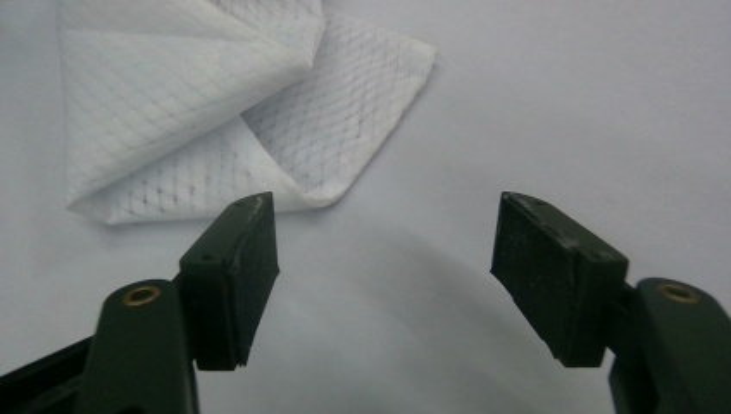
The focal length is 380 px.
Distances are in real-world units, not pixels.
Pixel [240, 83] and pixel [614, 226] sit about 5.6 inches from each other.
The segment joining pixel [464, 342] and pixel [469, 192] has a length of 2.2 inches.
Of the two, pixel [545, 187] and pixel [464, 342], the farther is pixel [545, 187].
Pixel [462, 323] lies at a distance from pixel [545, 187] of about 2.5 inches.
